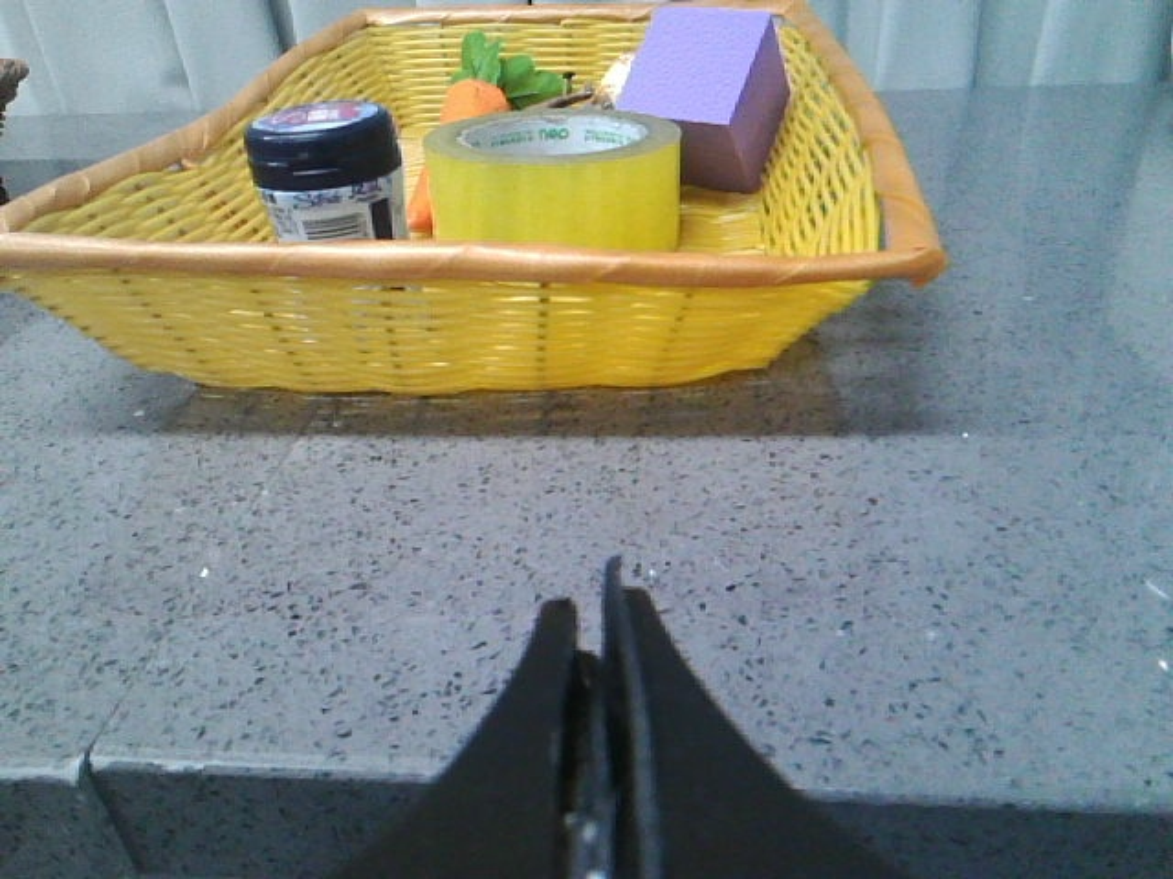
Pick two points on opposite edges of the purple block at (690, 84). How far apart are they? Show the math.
True size ~ 8.1 cm
Opposite edges: (631, 63), (783, 117)
Size in pixels = sqrt((783 - 631)**2 + (117 - 63)**2) = 161 px
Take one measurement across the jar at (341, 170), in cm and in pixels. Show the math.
True size ~ 4.7 cm
Opposite edges: (251, 175), (401, 168)
Size in pixels = sqrt((401 - 251)**2 + (175 - 168)**2) = 150 px
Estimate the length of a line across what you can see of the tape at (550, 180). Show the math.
True size ~ 10.1 cm
Opposite edges: (427, 173), (678, 178)
Size in pixels = sqrt((678 - 427)**2 + (178 - 173)**2) = 251 px
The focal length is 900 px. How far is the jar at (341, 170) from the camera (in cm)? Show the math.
Depth = focal length * true size / size in pixels = 900 * 4.7 / 150 = 28.2 cm
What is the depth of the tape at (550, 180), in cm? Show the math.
Depth = focal length * true size / size in pixels = 900 * 10.1 / 251 = 36.2 cm
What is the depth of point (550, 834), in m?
0.067
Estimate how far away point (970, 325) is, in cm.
34.0
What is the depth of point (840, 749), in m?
0.180
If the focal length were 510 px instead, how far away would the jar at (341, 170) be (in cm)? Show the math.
Depth = focal length * true size / size in pixels = 510 * 4.7 / 150 = 16.0 cm
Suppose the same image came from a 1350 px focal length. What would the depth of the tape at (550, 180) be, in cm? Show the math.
Depth = focal length * true size / size in pixels = 1350 * 10.1 / 251 = 54.3 cm
